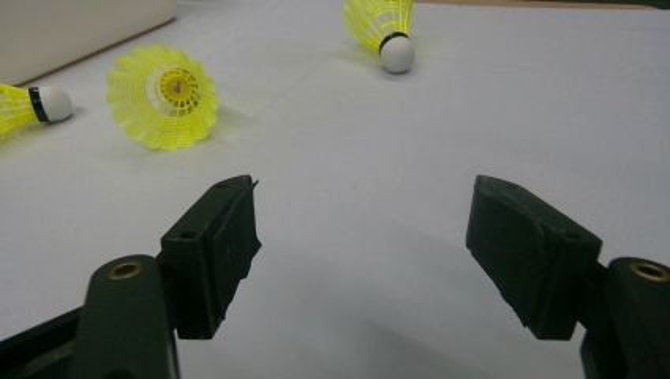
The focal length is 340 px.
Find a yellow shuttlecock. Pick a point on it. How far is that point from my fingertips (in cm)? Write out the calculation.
Where the fingertips would meet: pixel (361, 209), depth ≈ 11.2 cm
Yellow shuttlecock: pixel (161, 95), depth ≈ 24.7 cm
Ahead = object depth - fingertip depth = 24.7 - 11.2 = 13.5 cm
Right of the fingertips ≈ -13.4 cm
Down from the fingertips ≈ -7.4 cm
Total distance = sqrt(ahead^2 + right^2 + down^2) = sqrt(13.5^2 + (-13.4)^2 + (-7.4)^2) = 20.4 cm
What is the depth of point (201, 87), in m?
0.225
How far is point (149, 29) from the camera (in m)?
0.417
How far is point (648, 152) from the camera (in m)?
0.184
